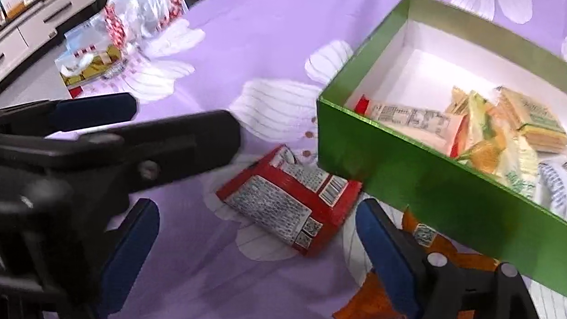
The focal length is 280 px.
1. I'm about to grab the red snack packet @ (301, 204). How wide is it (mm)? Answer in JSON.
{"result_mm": 51}
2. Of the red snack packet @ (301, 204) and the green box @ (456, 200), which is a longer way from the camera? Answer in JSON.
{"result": "red snack packet"}
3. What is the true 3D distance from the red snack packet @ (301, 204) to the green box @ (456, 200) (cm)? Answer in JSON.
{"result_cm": 9.5}
